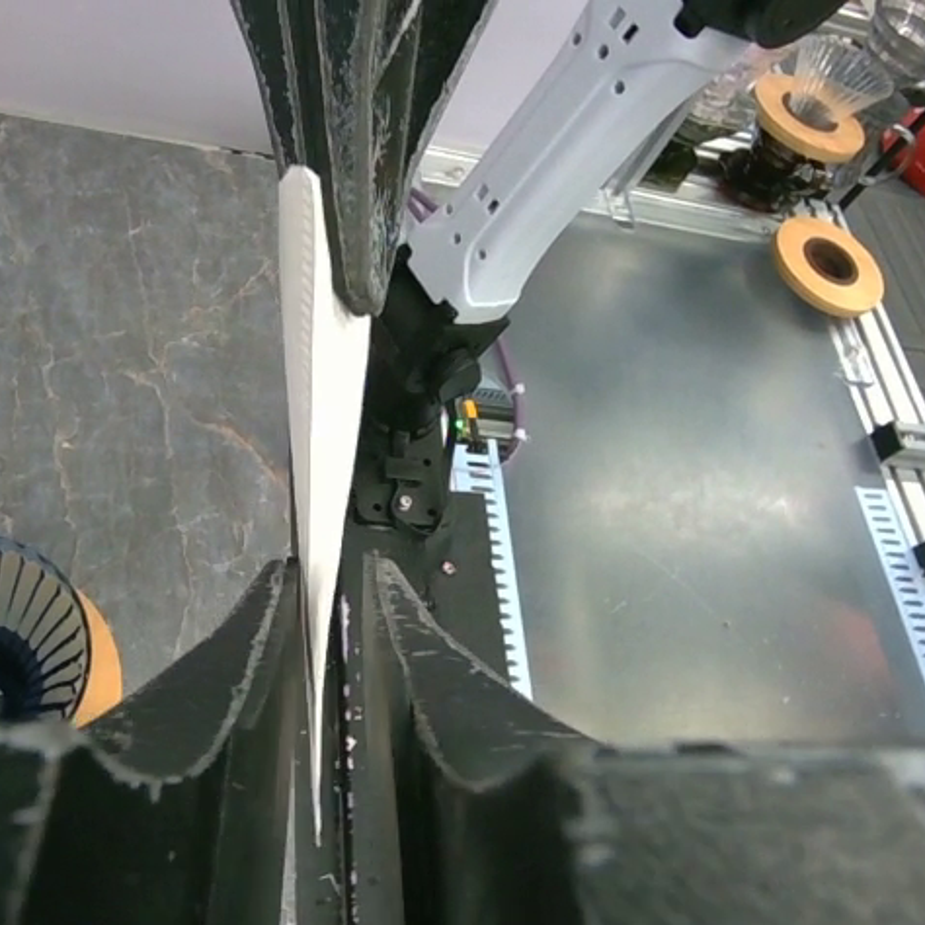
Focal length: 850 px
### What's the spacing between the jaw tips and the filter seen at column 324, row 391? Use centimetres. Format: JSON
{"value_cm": 3.2}

